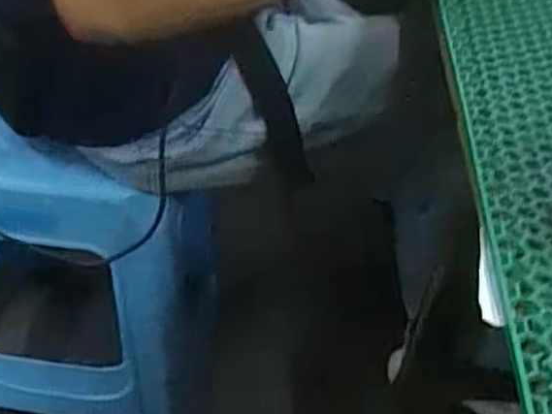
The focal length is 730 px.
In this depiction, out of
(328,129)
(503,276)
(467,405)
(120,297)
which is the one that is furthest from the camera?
(467,405)

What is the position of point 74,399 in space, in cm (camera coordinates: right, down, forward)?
(-24.9, 23.8, 87.4)

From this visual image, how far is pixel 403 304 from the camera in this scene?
3.203 feet

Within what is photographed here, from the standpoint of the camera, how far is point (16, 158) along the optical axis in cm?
74.0

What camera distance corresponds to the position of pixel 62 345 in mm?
1065

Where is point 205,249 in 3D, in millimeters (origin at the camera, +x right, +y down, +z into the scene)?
(-93, 56, 943)

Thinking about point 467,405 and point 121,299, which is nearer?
point 121,299

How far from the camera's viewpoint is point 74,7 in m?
0.499

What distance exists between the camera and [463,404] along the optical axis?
3.364 feet

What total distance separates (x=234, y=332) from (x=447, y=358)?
0.984 ft

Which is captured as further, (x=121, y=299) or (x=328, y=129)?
(x=121, y=299)

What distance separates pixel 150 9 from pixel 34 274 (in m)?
0.651

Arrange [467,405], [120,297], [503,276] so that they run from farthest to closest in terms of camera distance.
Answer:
1. [467,405]
2. [120,297]
3. [503,276]

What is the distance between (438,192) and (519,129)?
424 mm

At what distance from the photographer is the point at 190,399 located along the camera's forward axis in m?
0.994

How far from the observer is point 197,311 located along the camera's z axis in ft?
3.289

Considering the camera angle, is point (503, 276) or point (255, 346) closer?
point (503, 276)

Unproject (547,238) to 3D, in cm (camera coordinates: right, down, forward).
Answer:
(13.2, 1.6, 36.1)

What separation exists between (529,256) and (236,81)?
33.9 centimetres

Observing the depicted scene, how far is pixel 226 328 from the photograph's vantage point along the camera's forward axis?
3.445 feet

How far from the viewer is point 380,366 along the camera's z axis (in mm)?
1037

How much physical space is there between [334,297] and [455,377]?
202 mm

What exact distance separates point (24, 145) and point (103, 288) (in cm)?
33.1
